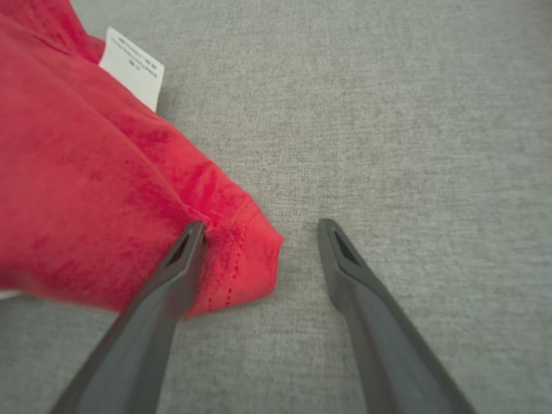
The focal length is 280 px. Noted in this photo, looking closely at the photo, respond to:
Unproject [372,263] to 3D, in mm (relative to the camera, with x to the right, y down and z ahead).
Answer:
(30, 18, 92)

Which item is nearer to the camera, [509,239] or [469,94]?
[509,239]

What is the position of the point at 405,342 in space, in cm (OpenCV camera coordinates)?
(2.9, 3.0, 6.5)

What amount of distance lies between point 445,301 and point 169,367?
8.5cm

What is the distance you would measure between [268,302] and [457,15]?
16.5cm

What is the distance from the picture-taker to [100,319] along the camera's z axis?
0.093m

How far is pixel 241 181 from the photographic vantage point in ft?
0.361

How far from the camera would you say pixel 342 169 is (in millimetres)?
108

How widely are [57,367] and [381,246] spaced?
0.381 ft

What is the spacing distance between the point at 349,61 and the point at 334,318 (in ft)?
0.374

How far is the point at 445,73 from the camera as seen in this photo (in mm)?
124

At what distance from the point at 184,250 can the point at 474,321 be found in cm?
8.6

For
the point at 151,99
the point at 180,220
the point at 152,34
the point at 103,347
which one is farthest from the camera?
the point at 152,34

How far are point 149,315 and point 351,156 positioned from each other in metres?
0.086

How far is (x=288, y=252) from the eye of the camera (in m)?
0.096

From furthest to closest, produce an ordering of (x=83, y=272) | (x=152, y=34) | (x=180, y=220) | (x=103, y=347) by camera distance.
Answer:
1. (x=152, y=34)
2. (x=180, y=220)
3. (x=83, y=272)
4. (x=103, y=347)

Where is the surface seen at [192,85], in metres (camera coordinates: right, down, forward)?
(-0.042, -0.062, 0.140)

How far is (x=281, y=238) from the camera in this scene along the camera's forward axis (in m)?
0.097

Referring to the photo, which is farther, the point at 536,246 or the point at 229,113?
the point at 229,113

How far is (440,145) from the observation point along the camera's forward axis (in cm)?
10.8

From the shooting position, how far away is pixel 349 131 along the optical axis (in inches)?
4.55

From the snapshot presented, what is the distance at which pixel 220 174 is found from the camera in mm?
107

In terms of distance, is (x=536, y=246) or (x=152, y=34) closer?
(x=536, y=246)
